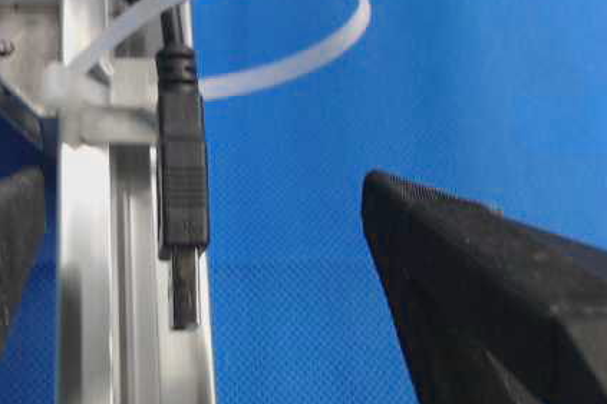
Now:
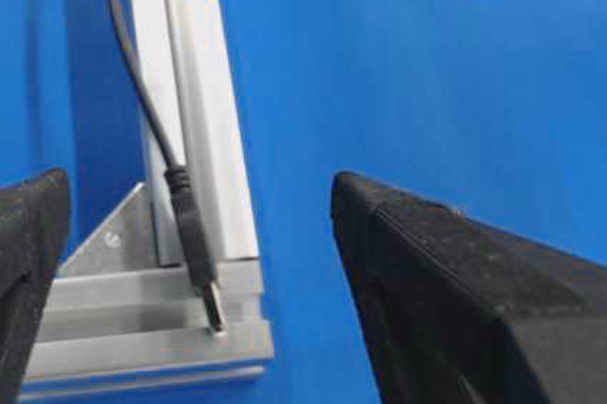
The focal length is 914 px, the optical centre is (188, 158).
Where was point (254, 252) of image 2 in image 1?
out of view
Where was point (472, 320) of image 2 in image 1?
on the gripper
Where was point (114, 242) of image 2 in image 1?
out of view
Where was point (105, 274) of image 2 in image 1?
out of view
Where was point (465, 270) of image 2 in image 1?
on the gripper
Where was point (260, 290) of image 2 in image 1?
out of view
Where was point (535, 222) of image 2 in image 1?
out of view
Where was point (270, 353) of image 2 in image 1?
out of view
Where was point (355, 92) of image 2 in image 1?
out of view
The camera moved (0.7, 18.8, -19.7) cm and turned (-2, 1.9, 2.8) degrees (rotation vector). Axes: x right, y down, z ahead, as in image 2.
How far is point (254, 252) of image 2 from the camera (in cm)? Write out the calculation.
Same point in image 1: out of view, so can't triangulate
Depth by eye ~ 24.9 cm
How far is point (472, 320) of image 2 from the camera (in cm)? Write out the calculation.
Same point in image 1: it moves with the camera, so can't triangulate
Depth by eye ~ 8.9 cm
